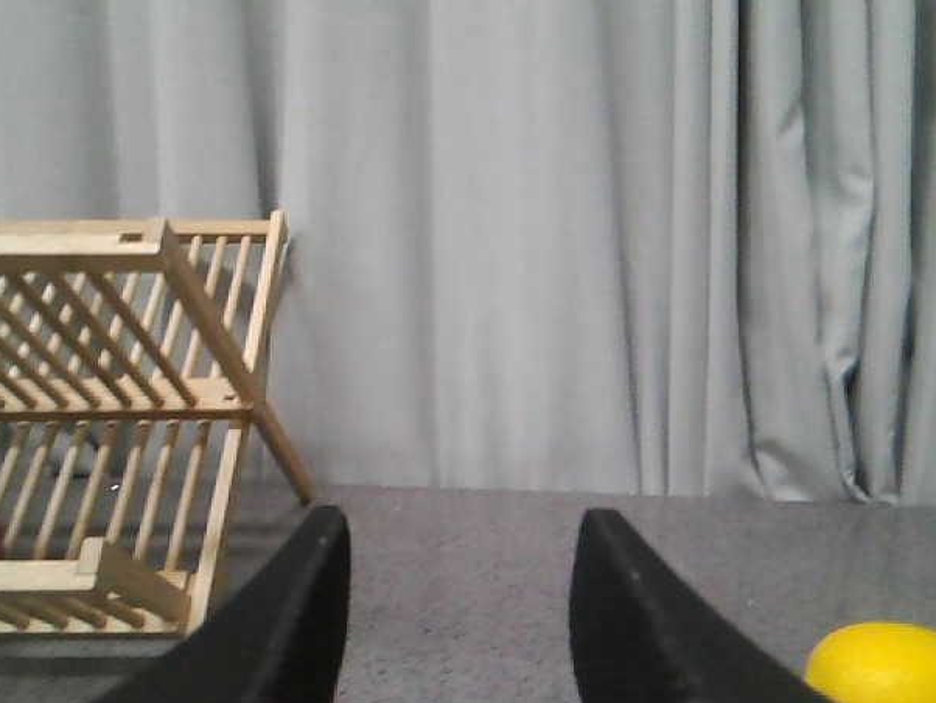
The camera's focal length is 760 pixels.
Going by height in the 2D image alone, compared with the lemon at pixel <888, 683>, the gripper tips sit higher.
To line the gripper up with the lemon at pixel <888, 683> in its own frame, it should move 188 millimeters to the right and 188 millimeters down.
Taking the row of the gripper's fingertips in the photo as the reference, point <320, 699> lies below it.
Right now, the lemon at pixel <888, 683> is 313 millimeters from the gripper tips.
